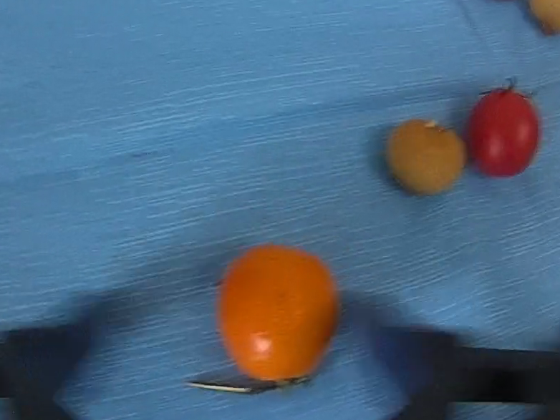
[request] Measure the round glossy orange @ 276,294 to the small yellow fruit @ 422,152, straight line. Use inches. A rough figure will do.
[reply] Roughly 3 in.
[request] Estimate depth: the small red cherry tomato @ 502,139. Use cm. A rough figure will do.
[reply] 18 cm or so.
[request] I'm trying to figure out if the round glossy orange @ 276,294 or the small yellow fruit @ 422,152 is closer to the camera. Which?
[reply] Should be the round glossy orange.
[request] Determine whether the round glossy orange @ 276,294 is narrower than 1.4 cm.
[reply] No.
